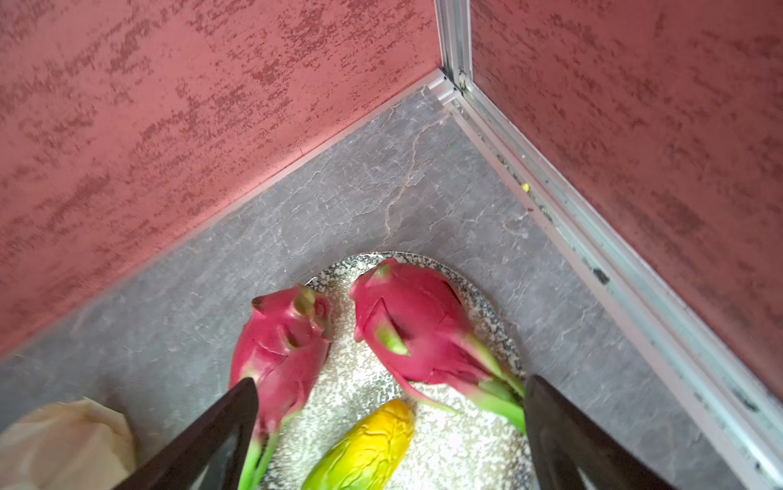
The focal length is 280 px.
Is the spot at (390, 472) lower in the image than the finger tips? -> yes
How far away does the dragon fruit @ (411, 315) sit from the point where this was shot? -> about 21.3 cm
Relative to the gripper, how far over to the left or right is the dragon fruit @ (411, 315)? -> right by 1.8 cm
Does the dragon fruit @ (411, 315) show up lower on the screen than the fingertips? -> no
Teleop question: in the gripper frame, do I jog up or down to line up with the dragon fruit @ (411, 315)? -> down
